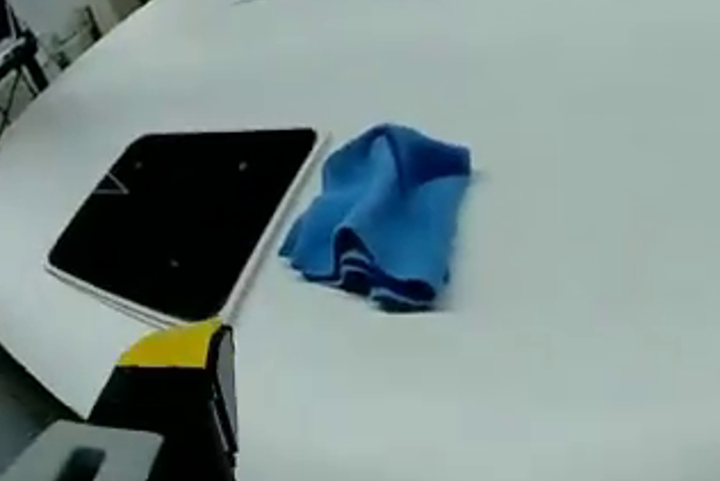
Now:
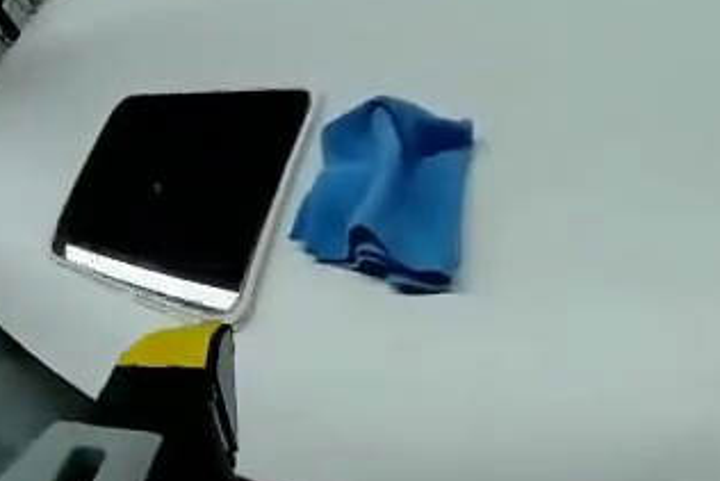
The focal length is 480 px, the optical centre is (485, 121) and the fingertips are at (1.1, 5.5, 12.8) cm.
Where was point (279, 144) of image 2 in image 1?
[281, 175]
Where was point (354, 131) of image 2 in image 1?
[354, 157]
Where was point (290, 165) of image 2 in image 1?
[290, 191]
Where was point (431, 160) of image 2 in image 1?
[427, 185]
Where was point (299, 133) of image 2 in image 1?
[302, 165]
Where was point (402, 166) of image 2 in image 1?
[396, 186]
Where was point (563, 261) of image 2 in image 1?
[558, 279]
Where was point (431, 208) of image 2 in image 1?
[423, 224]
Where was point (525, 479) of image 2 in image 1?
out of view
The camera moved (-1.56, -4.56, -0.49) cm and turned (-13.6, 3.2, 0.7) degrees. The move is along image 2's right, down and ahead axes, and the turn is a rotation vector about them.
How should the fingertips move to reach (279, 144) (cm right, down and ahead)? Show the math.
In image 1: (281, 175)
Lens distortion: noticeable, but triangulation still works here
Without the rotation = (281, 175) rotated by (13.6, -3.2, -0.7) degrees = (248, 63)
Shift in y = 63 − 144 = -81 px
Pixels from centre = 63 − 121 = -58 px
Depth = (focal length × move down − pixels from centre × move ahead) ÷ shift = (480 × (-4.56) − (-58) × (-0.49)) ÷ (-81) = (-2188.8 − 28.42) ÷ (-81) = -2217.22 ÷ (-81) = 27.4 cm
Right of the camera ≈ -12.6 cm
Down from the camera ≈ 1.4 cm
Offset = (right, down, depth) − fingertips = (-12.6, 1.4, 27.4) − (1.1, 5.5, 12.8) = (-13.7, -4.1, 14.6) cm
Would the fingertips close on that exact spot? no
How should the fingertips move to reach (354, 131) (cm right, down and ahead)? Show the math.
In image 1: (354, 157)
Lens distortion: small
Without the rotation = (354, 157) rotated by (13.6, -3.2, -0.7) degrees = (323, 44)
Shift in y = 44 − 131 = -87 px
Pixels from centre = 44 − 121 = -77 px
Depth = (focal length × move down − pixels from centre × move ahead) ÷ shift = (480 × (-4.56) − (-77) × (-0.49)) ÷ (-87) = (-2188.8 − 37.73) ÷ (-87) = -2226.53 ÷ (-87) = 25.6 cm
Right of the camera ≈ -7.2 cm
Down from the camera ≈ 0.5 cm
Offset = (right, down, depth) − fingertips = (-7.2, 0.5, 25.6) − (1.1, 5.5, 12.8) = (-8.3, -5.0, 12.8) cm
Would the fingertips close on that exact spot? no
